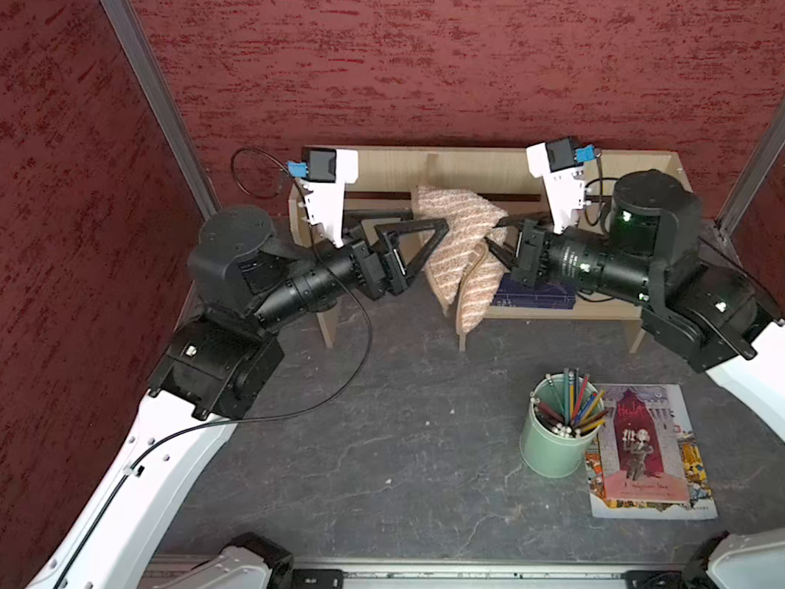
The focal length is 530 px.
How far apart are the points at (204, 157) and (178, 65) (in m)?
0.210
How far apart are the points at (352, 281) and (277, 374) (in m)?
0.551
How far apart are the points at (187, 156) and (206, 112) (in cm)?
10.8
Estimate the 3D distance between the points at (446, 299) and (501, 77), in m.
0.571
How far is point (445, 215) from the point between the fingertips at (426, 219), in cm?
2.4
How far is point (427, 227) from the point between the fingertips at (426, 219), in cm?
4.9
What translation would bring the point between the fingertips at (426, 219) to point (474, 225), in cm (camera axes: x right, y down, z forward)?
5.0, 0.7, -0.8
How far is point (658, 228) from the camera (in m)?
0.439
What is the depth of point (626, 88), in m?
1.006
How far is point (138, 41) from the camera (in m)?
0.915
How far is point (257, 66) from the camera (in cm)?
97.3
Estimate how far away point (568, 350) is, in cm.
102.5
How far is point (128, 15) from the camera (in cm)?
88.3
